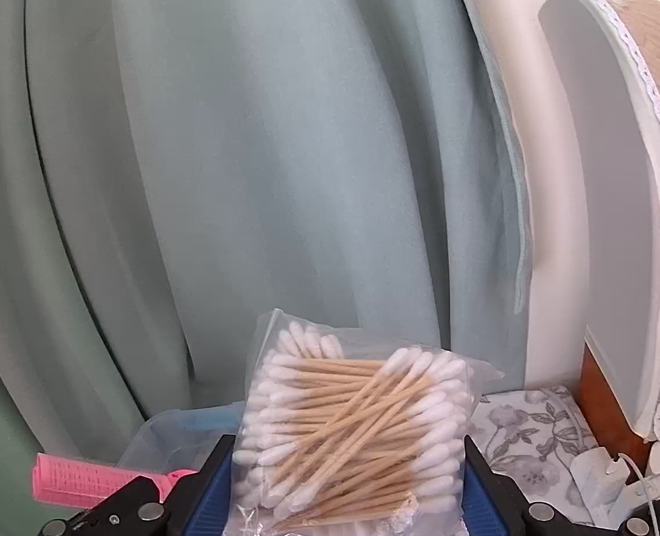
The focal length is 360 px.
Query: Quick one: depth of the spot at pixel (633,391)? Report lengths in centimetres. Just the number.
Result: 27.1
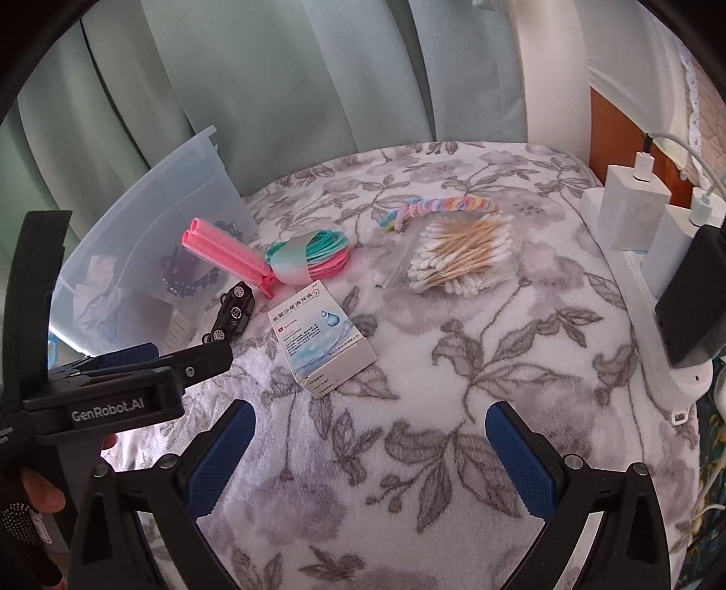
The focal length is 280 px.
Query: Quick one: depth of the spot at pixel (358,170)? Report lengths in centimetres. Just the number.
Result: 36.2
